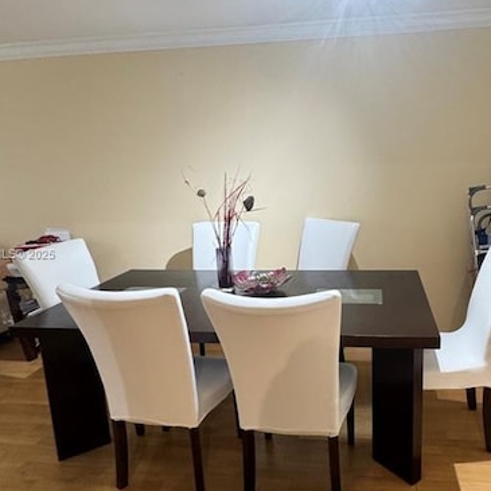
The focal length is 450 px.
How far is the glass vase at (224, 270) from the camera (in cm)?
237.5
